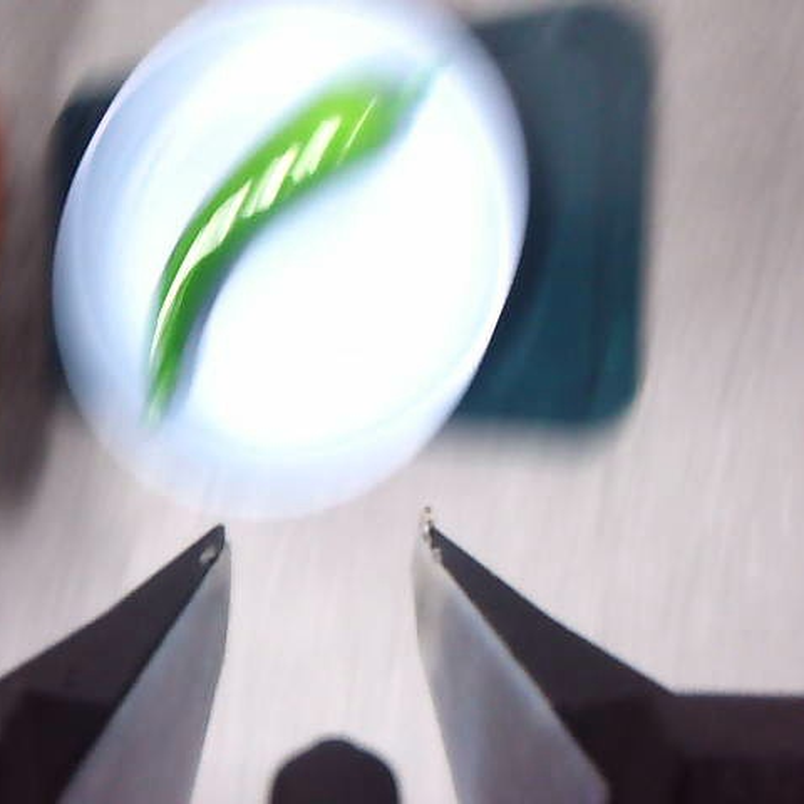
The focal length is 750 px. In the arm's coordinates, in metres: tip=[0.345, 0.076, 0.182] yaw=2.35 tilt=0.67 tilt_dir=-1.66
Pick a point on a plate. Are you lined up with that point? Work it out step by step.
Plate: pixel (446, 335)
Spot straight below the gripper: (533, 536)
Offset right in the picture ~ -0.025 m
Offset up in the picture ~ 0.071 m
Picture right, in the arm's axes = (cos(yaw), sin(yaw)) = (cos(2.35), sin(2.35)) = (-0.703, 0.711)
Picture up, in the arm's axes = (-sin(yaw), cos(yaw)) = (-0.711, -0.703)
Move = offset right * picture right + offset up * picture up = -0.025 * (-0.703, 0.711) + 0.071 * (-0.711, -0.703) = (-0.033, -0.068) m
Target = tip + move = (0.345, 0.076) + (-0.033, -0.068) = (0.312, 0.008) m
Length of the move = sqrt((-0.033)**2 + (-0.068)**2) = 0.076 m
Lined up (within 0.02 m)? 0.076 >= 0.02, so no
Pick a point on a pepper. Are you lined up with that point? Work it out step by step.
Pepper: pixel (260, 185)
Spot straight below the gripper: (533, 536)
Offset right in the picture ~ -0.091 m
Offset up in the picture ~ 0.130 m
Picture right, in the arm's axes = (cos(yaw), sin(yaw)) = (cos(2.35), sin(2.35)) = (-0.703, 0.711)
Picture up, in the arm's axes = (-sin(yaw), cos(yaw)) = (-0.711, -0.703)
Move = offset right * picture right + offset up * picture up = -0.091 * (-0.703, 0.711) + 0.130 * (-0.711, -0.703) = (-0.028, -0.156) m
Target = tip + move = (0.345, 0.076) + (-0.028, -0.156) = (0.317, -0.080) m
Length of the move = sqrt((-0.028)**2 + (-0.156)**2) = 0.158 m
Lined up (within 0.02 m)? 0.158 >= 0.02, so no
